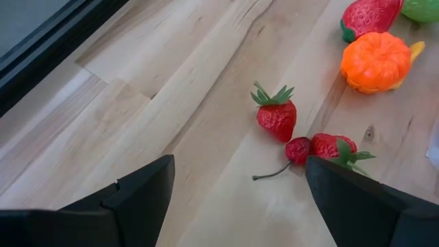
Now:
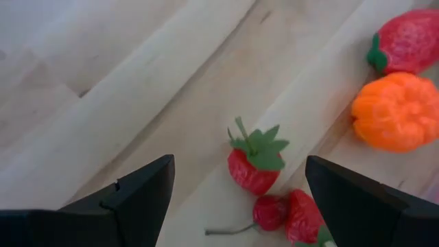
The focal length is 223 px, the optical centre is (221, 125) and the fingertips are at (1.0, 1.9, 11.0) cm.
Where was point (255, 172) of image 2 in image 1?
[276, 110]
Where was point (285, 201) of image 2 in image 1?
[309, 141]
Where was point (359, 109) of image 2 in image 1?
[345, 66]
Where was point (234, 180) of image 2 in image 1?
[264, 126]
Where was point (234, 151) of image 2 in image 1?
[259, 107]
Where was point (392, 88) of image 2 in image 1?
[360, 42]
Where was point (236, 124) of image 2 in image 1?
[255, 86]
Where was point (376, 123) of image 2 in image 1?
[358, 67]
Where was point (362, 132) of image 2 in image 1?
[353, 81]
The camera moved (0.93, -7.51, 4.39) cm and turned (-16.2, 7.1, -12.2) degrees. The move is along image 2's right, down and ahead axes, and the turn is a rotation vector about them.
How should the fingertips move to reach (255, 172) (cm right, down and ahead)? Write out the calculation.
In image 1: (276, 110)
Lens distortion: small
Corrected for the turn = (276, 110) rotated by (16.2, -7.1, 12.2) degrees = (258, 55)
Shift in y = 55 - 172 = -117 px
Pixels from centre = 55 - 125 = -70 px
Depth = (focal length * move down - pixels from centre * move ahead) / shift = (223 * (-7.51) - (-70) * 4.39) / (-117) = (-1674.73 - (-307.3)) / (-117) = -1367.43 / (-117) = 11.7 cm
Right of the camera = (x - centre x) * depth / focal length = (255 - 221) * 11.7 / 223 = 1.8 cm
Down from the camera = (y - centre y) * depth / focal length = (172 - 125) * 11.7 / 223 = 2.5 cm
From the fingertips = (right, down, depth) - fingertips = (1.8, 2.5, 11.7) - (1.0, 1.9, 11.0) = (0.8, 0.6, 0.7) cm
Is that point where the fingertips would close? yes
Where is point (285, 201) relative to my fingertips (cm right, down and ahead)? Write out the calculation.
In image 1: (309, 141)
Lens distortion: small
Corrected for the turn = (309, 141) rotated by (16.2, -7.1, 12.2) degrees = (281, 93)
Shift in y = 93 - 201 = -108 px
Pixels from centre = 93 - 125 = -32 px
Depth = (focal length * move down - pixels from centre * move ahead) / shift = (223 * (-7.51) - (-32) * 4.39) / (-108) = (-1674.73 - (-140.48)) / (-108) = -1534.25 / (-108) = 14.2 cm
Right of the camera = (x - centre x) * depth / focal length = (285 - 221) * 14.2 / 223 = 4.1 cm
Down from the camera = (y - centre y) * depth / focal length = (201 - 125) * 14.2 / 223 = 4.8 cm
From the fingertips = (right, down, depth) - fingertips = (4.1, 4.8, 14.2) - (1.0, 1.9, 11.0) = (3.1, 2.9, 3.2) cm
Is that point where the fingertips would close? no
